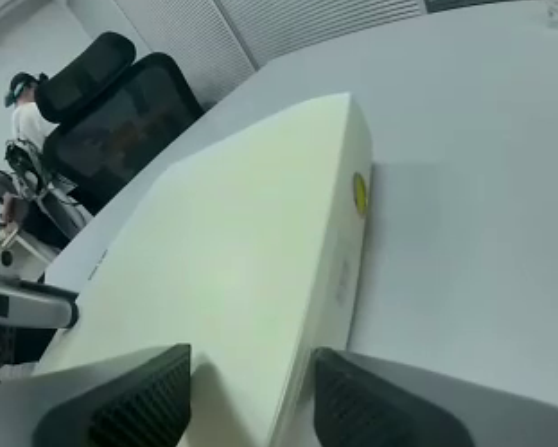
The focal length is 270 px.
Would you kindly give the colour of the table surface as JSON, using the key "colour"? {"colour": "grey"}
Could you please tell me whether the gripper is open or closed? The gripper is open.
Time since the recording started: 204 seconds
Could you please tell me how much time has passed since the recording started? 204 seconds have passed since the recording started.
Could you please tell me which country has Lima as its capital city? Peru
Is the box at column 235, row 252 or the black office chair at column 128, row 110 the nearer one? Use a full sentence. In the depth comparison of the box at column 235, row 252 and the black office chair at column 128, row 110, the closer one is the box.
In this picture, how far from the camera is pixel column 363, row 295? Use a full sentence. In this image, the depth of pixel column 363, row 295 is roughly 16.3cm.
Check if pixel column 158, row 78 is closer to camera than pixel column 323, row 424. No.
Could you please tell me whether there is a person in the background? Yes, there is a person in the background.
